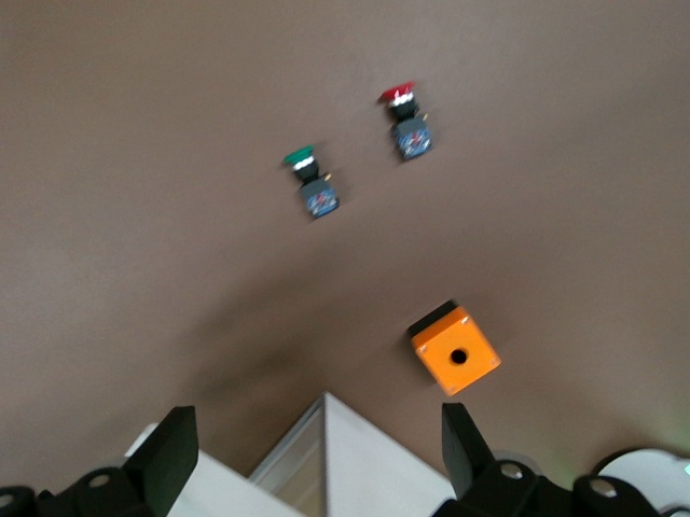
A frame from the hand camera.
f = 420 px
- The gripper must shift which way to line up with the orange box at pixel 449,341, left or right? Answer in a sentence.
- In this image, the orange box sits on the gripper's right.
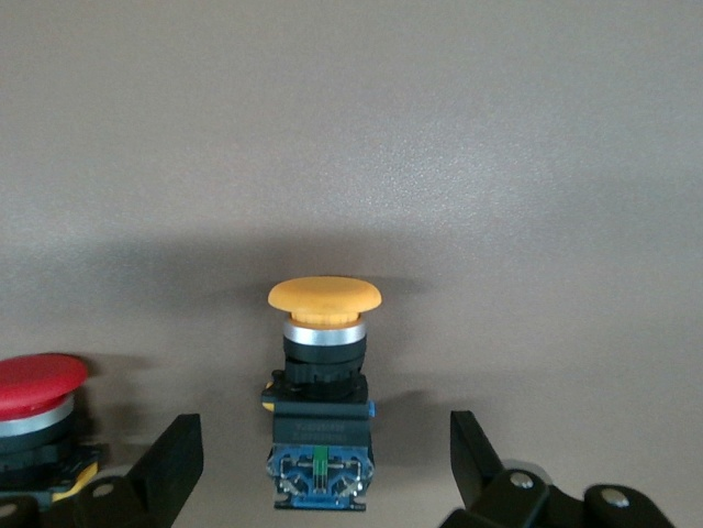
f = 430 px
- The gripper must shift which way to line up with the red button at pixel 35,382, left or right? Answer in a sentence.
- In this image, the red button at pixel 35,382 sits on the gripper's left.
